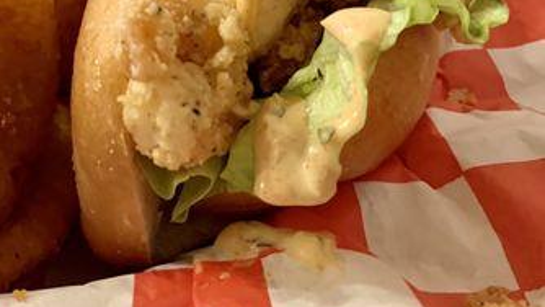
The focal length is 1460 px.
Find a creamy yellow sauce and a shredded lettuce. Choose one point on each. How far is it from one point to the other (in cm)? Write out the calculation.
Creamy yellow sauce: at (320, 147), depth ≈ 42.2 cm
Shredded lettuce: at (327, 90), depth ≈ 43.1 cm
Difference across the image ≈ 1.6 cm
Depth difference = 43.1 − 42.2 = 0.9 cm
Total distance = √(difference across the image² + depth difference²) = √(1.6² + 0.9²) = 1.8 cm
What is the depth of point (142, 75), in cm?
42.9
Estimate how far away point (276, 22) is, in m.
0.455
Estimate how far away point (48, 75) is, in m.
0.504
